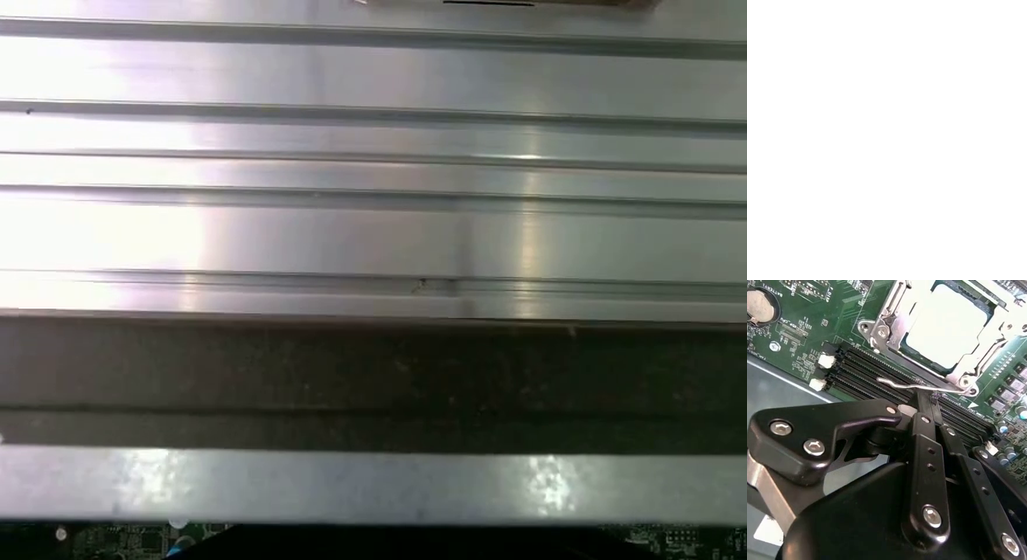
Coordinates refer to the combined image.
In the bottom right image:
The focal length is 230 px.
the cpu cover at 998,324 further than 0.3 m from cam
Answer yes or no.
no

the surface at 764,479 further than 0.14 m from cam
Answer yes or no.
no

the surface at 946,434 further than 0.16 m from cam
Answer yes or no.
no

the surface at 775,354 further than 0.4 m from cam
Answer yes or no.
no

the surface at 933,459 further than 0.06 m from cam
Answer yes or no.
yes

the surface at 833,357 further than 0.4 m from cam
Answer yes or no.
no

